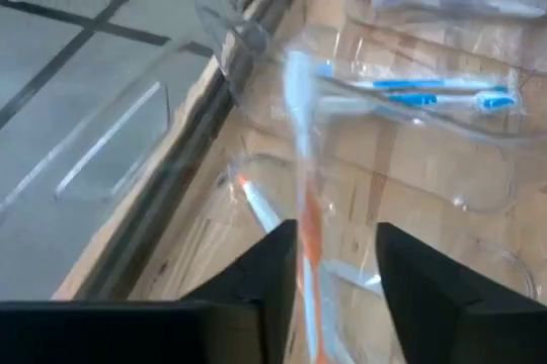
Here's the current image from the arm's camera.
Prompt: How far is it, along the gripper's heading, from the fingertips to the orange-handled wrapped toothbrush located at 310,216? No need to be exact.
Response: 11 cm

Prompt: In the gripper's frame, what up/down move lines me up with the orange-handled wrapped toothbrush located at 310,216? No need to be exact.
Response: 5 cm down

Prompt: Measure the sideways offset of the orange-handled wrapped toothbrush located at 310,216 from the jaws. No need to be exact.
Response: 1 cm left

